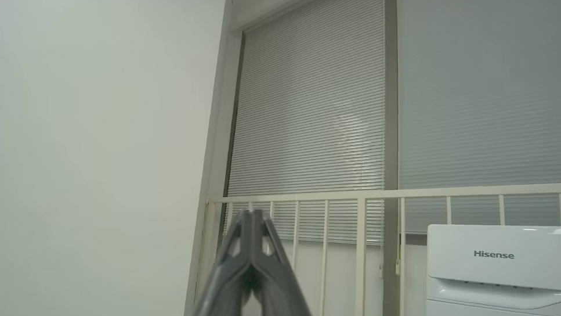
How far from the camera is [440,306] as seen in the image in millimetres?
488

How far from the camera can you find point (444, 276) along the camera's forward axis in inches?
19.71

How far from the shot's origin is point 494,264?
1.512 ft

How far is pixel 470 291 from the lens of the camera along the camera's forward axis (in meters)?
0.46

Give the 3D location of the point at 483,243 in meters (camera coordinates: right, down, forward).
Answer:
(0.354, 0.149, 0.487)

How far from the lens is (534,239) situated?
1.488 feet

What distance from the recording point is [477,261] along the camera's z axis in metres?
0.48

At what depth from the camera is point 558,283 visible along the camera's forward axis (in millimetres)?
407

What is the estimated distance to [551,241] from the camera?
440mm

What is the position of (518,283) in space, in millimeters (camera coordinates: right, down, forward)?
(376, 196, 431)

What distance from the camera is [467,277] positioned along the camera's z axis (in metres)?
0.47
